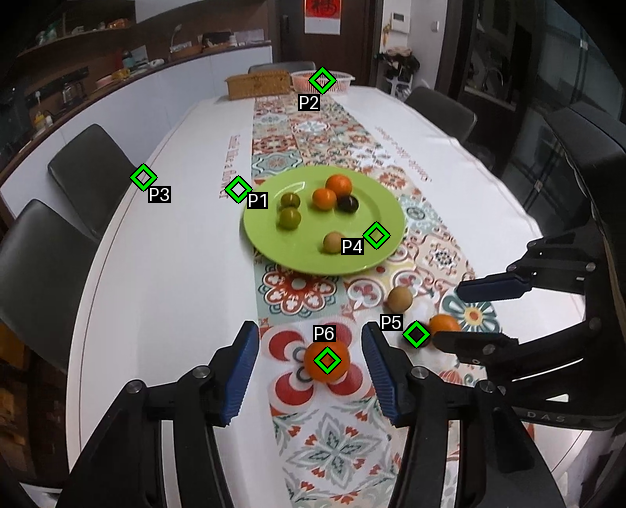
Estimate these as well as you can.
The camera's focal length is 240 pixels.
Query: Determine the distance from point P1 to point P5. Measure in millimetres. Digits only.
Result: 343
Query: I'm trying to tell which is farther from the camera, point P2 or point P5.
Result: point P2
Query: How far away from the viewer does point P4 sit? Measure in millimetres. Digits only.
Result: 303
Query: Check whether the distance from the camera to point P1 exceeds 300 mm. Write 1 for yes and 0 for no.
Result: 1
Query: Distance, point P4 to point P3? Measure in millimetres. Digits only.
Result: 522
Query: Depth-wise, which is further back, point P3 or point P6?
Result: point P3
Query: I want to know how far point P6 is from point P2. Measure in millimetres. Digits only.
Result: 953
